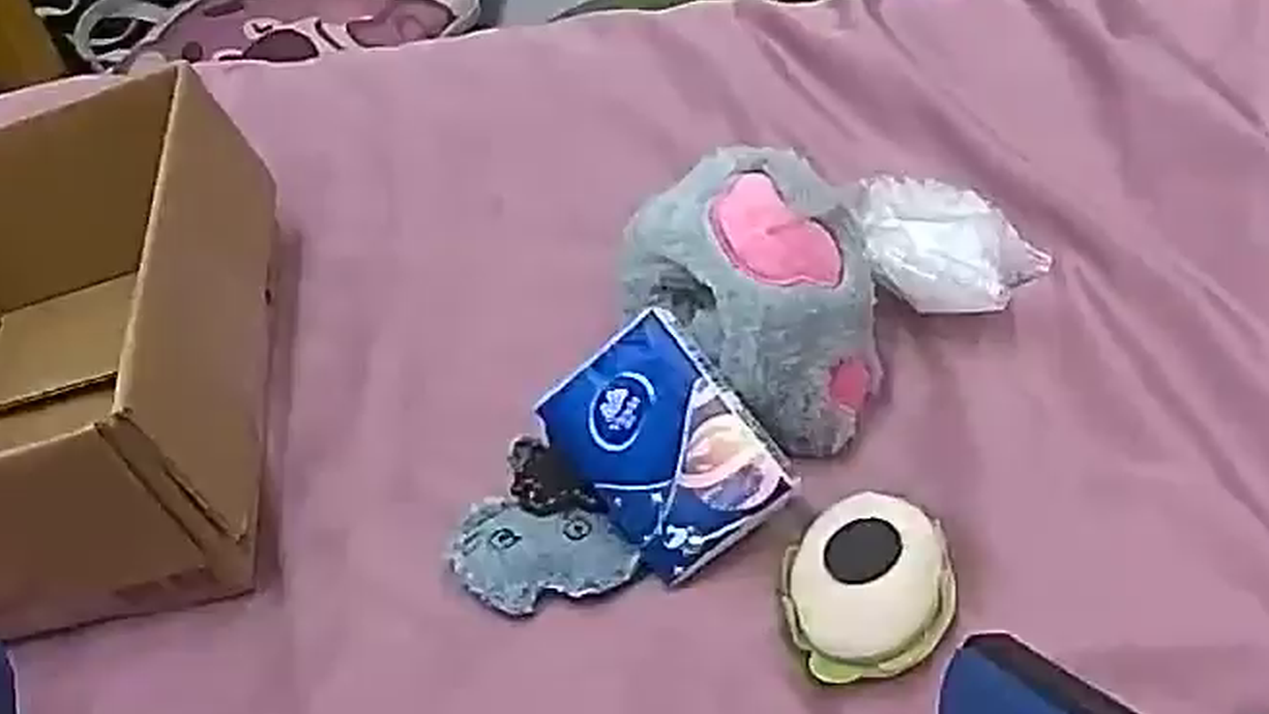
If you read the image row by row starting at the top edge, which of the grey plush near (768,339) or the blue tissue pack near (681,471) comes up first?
The grey plush
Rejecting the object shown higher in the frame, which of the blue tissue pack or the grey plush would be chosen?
The blue tissue pack
